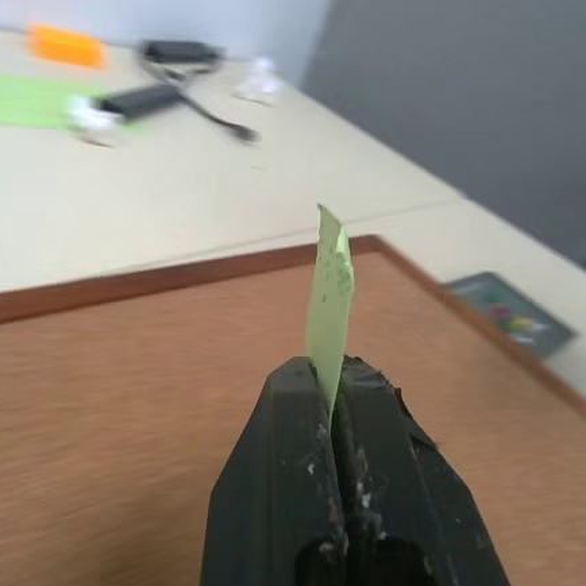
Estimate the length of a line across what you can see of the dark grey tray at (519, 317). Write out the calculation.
True size ≈ 9.9 cm
Edge pixels: (463, 276), (561, 348)
Size in pixels = √((561 − 463)² + (348 − 276)²) = 122 px
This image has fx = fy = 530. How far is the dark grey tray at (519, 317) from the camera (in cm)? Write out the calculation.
Depth = focal length × true size ÷ size in pixels = 530 × 9.9 ÷ 122 = 43.0 cm
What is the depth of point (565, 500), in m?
0.264
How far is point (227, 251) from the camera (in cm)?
36.4
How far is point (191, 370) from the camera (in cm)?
24.6
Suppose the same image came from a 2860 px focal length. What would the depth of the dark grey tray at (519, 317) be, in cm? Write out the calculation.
Depth = focal length × true size ÷ size in pixels = 2860 × 9.9 ÷ 122 = 232.1 cm
